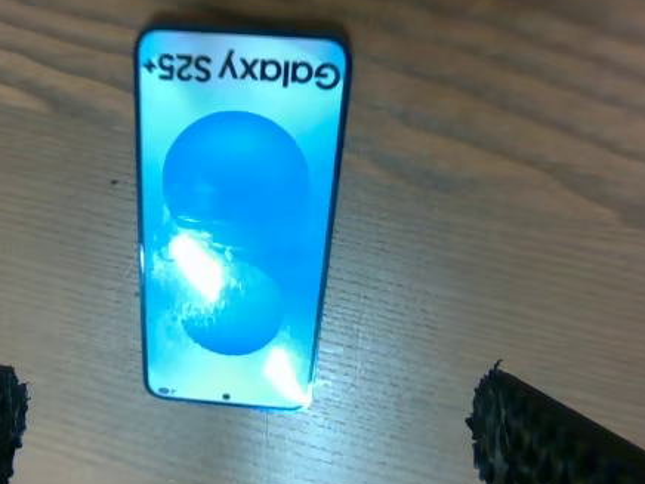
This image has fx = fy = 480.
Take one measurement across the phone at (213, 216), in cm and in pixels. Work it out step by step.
True size ≈ 7.5 cm
Edge pixels: (139, 211), (332, 224)
Size in pixels = sqrt((332 - 139)^2 + (224 - 211)^2) = 193 px
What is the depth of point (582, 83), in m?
0.17
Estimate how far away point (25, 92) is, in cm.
18.6
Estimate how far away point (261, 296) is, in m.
0.20
